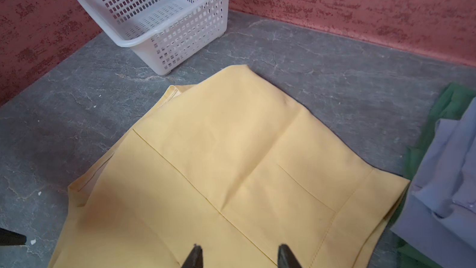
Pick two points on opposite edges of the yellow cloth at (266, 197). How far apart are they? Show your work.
True span ≈ 46.0 cm
Opposite edges: (69, 197), (399, 197)
Apparent span = 399 - 69 = 330 px
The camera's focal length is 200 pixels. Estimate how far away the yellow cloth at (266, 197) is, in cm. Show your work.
Depth = focal length × true span / apparent span = 200 × 46.0 / 330 = 27.9 cm
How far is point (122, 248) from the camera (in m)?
0.27
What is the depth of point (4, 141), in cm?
43.7
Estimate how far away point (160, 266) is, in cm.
26.2
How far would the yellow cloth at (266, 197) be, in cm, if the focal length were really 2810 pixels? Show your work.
Depth = focal length × true span / apparent span = 2810 × 46.0 / 330 = 391.7 cm
